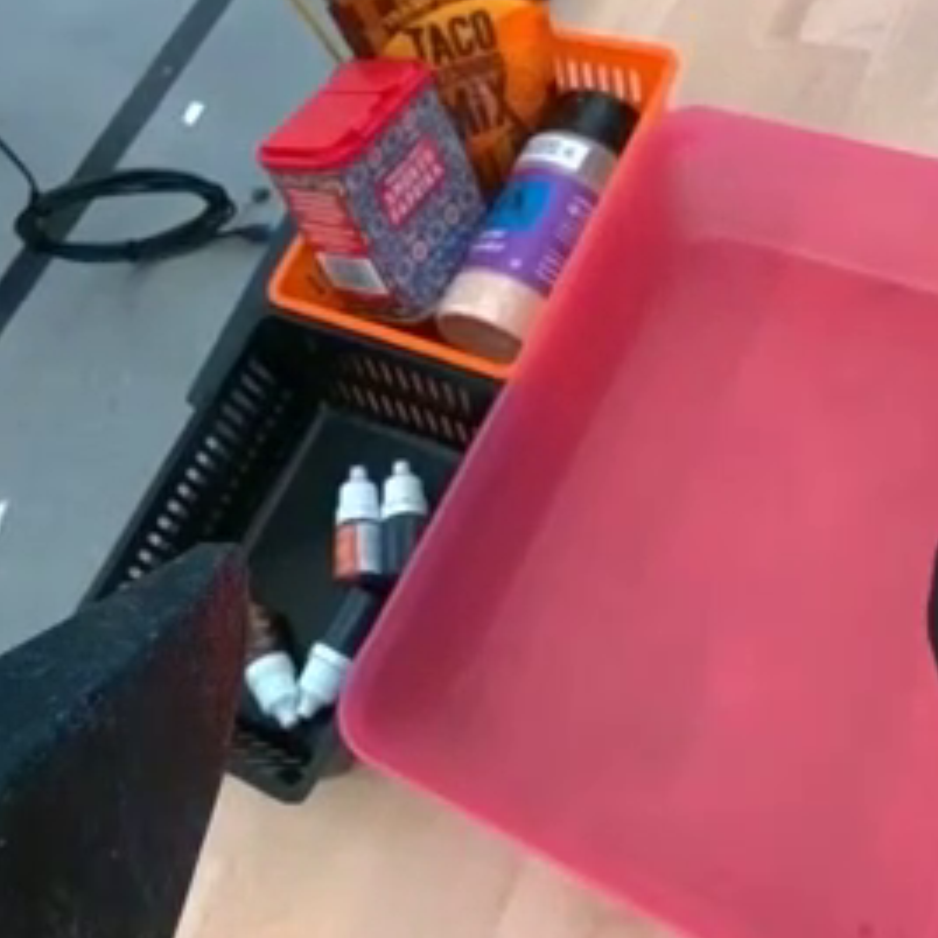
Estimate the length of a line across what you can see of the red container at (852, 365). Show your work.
True span ≈ 25.8 cm
Edge pixels: (639, 904), (888, 153)
Span in pixels = √((888 - 639)² + (904 - 153)²) = 791 px
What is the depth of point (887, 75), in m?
0.47
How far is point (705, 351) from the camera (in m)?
0.44
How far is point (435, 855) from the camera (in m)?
0.38
